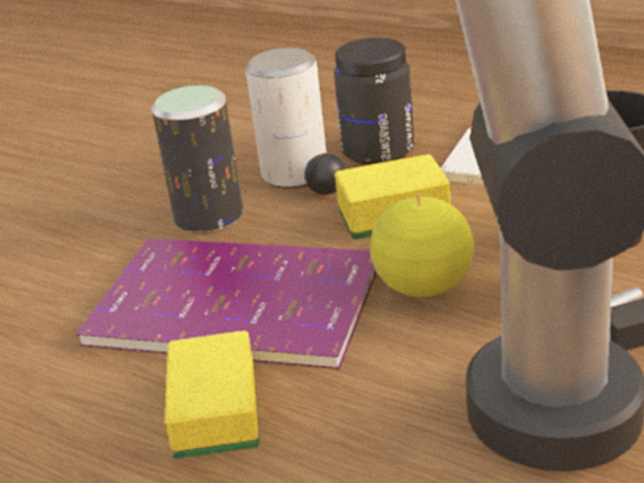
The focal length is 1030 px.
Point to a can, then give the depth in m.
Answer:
(197, 158), 0.896 m

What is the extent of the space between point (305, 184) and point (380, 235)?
0.710 ft

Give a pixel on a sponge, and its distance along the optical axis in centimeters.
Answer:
[386,189], 89.2 centimeters

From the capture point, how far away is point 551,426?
2.061ft

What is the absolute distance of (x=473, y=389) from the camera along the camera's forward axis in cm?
66.6

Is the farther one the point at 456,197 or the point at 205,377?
the point at 456,197

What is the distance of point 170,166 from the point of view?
908 mm

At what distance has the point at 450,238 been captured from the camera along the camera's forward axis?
778 millimetres

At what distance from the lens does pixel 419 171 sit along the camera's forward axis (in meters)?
0.914

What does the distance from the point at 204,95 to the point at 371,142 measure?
185mm

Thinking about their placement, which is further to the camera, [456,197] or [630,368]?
[456,197]

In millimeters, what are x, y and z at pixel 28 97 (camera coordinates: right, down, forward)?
(-369, -181, 1280)

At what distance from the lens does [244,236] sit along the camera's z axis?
0.928 meters

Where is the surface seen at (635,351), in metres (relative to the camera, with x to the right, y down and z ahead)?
(0.221, 0.078, 0.736)

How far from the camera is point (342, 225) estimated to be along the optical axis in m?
0.928

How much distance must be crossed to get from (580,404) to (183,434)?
0.253 m

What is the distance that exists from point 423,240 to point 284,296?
12.3 centimetres

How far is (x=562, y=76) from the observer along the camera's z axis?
0.531 metres

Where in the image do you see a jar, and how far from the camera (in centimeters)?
(374,101), 98.1 centimeters
